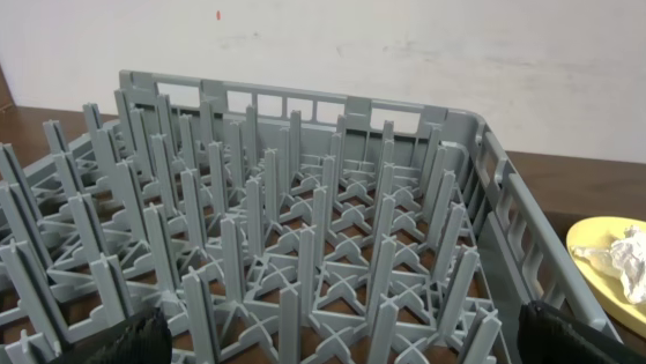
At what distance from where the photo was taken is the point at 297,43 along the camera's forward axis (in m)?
0.56

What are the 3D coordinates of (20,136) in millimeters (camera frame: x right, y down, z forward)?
(-433, -64, 553)

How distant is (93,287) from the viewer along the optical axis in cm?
30.1

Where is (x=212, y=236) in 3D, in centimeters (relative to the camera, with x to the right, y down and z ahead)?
(-10.8, 5.3, 37.1)

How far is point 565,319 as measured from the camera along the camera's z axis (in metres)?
0.08

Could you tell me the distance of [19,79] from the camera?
0.62m

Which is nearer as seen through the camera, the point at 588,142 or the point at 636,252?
the point at 636,252

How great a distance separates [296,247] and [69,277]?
0.19m

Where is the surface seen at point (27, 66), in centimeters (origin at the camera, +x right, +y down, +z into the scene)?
(-46.5, -18.1, 61.1)

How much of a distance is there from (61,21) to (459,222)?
2.063 ft

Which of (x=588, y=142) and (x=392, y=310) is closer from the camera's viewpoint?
(x=392, y=310)

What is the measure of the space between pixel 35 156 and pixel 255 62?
0.32 metres

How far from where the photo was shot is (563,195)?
19.40 inches

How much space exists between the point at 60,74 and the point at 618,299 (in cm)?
78.6

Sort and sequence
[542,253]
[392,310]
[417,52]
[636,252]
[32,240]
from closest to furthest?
[392,310]
[542,253]
[32,240]
[636,252]
[417,52]

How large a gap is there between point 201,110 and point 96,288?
0.905ft

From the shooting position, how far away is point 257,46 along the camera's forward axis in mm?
563

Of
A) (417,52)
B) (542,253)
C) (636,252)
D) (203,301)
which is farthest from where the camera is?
(417,52)

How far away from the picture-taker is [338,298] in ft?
1.00

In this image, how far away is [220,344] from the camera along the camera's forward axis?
25.9cm

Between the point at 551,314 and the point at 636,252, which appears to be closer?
the point at 551,314

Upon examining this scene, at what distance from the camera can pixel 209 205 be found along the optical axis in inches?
16.29

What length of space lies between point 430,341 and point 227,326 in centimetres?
14.8
